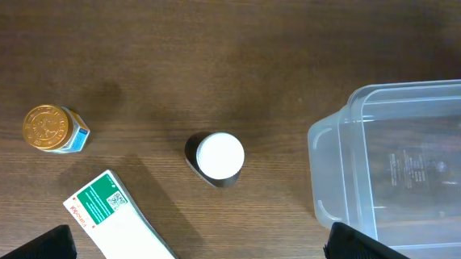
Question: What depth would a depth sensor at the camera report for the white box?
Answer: 235 mm

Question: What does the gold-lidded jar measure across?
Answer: 39 mm

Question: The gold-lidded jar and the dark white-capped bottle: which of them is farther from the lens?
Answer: the gold-lidded jar

